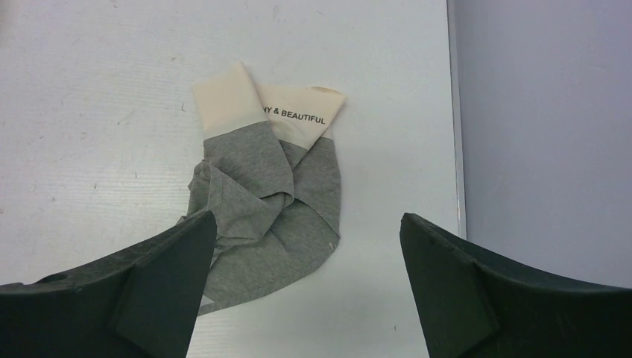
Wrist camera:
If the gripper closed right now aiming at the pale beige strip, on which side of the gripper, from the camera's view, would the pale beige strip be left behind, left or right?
left
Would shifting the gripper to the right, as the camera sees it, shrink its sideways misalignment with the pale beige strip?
no
